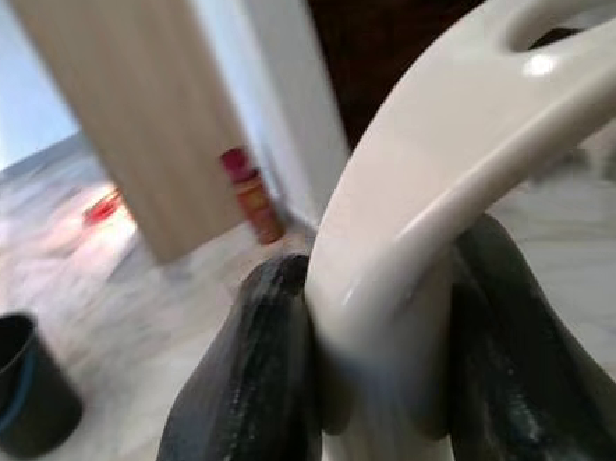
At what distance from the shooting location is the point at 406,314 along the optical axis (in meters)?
0.065

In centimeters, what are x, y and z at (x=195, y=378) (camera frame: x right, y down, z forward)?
(-1.4, 1.8, 7.0)

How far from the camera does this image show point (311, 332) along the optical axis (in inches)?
2.91

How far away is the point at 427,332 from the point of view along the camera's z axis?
2.65 inches

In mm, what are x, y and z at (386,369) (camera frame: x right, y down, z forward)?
(10, 17, 69)

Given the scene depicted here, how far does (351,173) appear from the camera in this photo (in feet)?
0.244

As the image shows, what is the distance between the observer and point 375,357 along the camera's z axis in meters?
0.068

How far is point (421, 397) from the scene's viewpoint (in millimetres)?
73

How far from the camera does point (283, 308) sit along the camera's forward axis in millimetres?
72

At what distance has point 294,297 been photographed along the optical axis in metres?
0.075

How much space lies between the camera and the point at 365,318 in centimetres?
6.6
